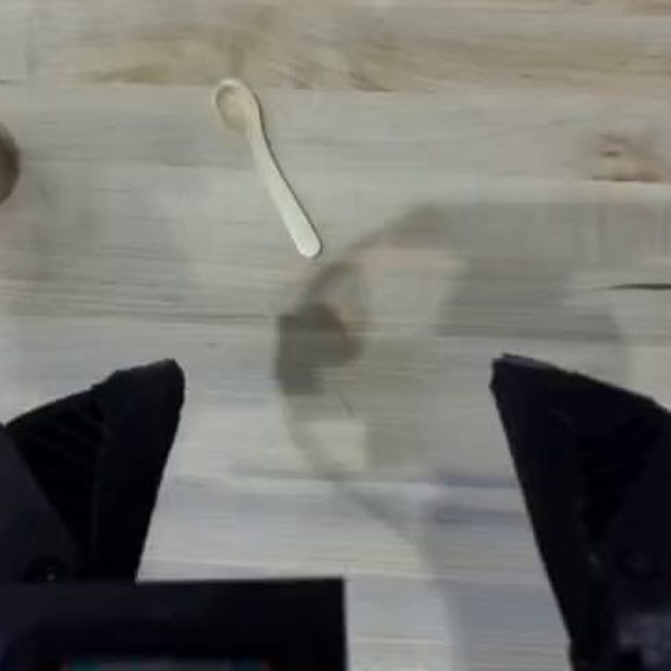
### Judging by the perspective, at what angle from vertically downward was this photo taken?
6 degrees

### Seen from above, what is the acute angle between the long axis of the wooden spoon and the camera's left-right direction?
60 degrees

